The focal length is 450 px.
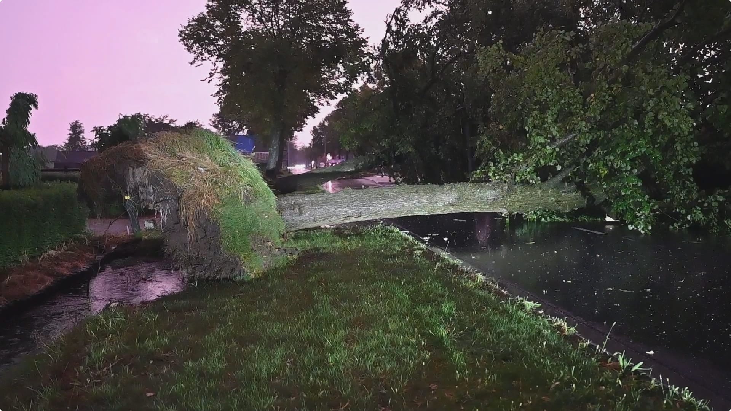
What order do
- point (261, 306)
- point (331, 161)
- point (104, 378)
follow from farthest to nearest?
1. point (331, 161)
2. point (261, 306)
3. point (104, 378)

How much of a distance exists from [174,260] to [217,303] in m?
1.73

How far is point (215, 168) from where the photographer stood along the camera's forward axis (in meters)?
5.46

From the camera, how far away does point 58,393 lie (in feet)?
8.96

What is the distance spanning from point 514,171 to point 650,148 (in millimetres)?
2086

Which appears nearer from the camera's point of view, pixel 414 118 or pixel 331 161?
pixel 414 118

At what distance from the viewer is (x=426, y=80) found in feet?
44.8

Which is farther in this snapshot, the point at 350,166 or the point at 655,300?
the point at 350,166

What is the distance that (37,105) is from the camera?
7156mm

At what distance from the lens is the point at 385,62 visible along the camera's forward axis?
13586 millimetres

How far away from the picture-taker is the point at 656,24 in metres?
8.21

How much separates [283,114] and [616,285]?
1767 cm

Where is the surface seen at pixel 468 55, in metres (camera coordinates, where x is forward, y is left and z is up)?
(13.13, -2.98, 4.34)

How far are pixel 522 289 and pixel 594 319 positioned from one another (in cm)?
103

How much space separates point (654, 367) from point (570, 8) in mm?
10111

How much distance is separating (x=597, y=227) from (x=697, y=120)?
2599mm

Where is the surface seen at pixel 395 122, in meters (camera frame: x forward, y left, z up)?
(13.47, -0.88, 2.47)

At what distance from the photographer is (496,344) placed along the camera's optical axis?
10.8 ft

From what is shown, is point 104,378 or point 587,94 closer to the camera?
point 104,378

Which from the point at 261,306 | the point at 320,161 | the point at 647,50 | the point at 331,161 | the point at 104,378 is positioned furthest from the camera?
the point at 320,161

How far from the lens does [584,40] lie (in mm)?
11039

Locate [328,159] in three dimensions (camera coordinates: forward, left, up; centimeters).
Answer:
(6012, 493, 614)

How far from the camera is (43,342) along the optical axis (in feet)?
12.8
